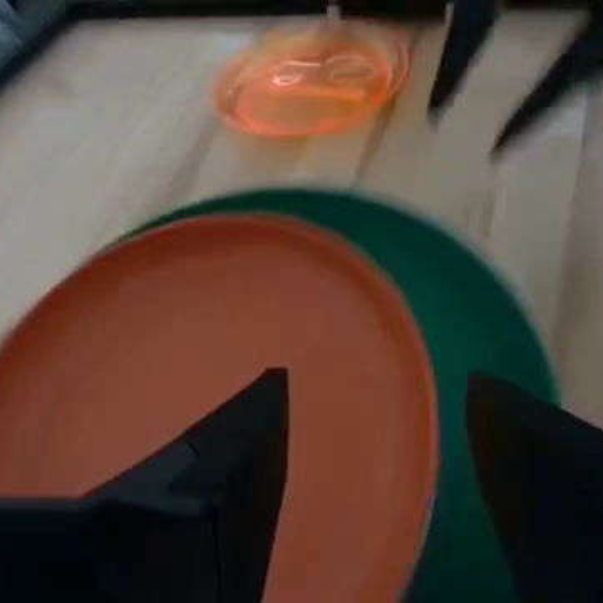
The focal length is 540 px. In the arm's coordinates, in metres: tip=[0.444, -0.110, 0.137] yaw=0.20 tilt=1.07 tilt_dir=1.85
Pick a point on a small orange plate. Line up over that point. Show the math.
Small orange plate: at (324, 69)
Where the gripper would land: (411, 582)
Offset right in the image ≈ -0.037 m
Offset up in the image ≈ 0.370 m
Image right, in the arm's axes = (cos(yaw), sin(yaw)) = (cos(0.20), sin(0.20)) = (0.980, 0.199)
Image up, in the arm's axes = (-sin(yaw), cos(yaw)) = (-0.199, 0.980)
Move = offset right × image right + offset up × image up = -0.037 × (0.980, 0.199) + 0.370 × (-0.199, 0.980) = (-0.110, 0.355) m
New position = tip + move = (0.444, -0.110) + (-0.110, 0.355) = (0.334, 0.245) m
Length of the move = √((-0.110)² + 0.355²) = 0.372 m
Already lined up (within 0.02 m)? 0.372 ≥ 0.02, so no
